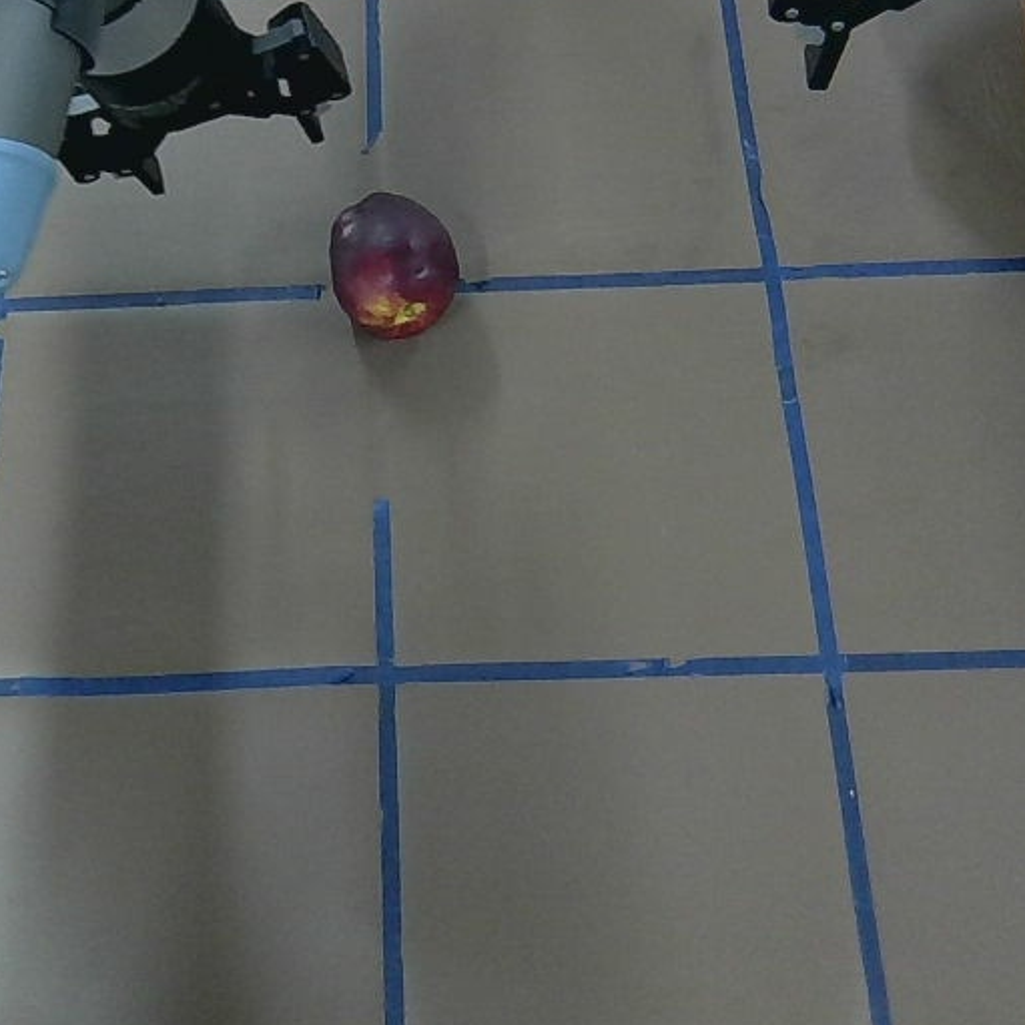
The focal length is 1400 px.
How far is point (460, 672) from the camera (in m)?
0.782
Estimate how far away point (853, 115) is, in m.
0.915
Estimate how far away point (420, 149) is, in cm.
92.3
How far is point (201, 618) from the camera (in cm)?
80.4
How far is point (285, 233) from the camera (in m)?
0.904
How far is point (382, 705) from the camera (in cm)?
77.6
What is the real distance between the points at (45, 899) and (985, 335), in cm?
63.2
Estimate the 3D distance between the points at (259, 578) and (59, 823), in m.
0.170
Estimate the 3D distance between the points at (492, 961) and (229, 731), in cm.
18.1
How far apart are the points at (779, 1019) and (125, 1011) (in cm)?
33.1
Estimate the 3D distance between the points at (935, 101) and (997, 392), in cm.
20.0
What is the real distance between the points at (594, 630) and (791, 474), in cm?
15.1
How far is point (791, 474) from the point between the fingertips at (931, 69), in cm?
32.4
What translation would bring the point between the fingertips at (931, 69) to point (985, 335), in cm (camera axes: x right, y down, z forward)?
15.2, 11.2, 28.5
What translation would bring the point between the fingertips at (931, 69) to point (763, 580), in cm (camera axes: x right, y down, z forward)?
0.2, 25.1, 23.5
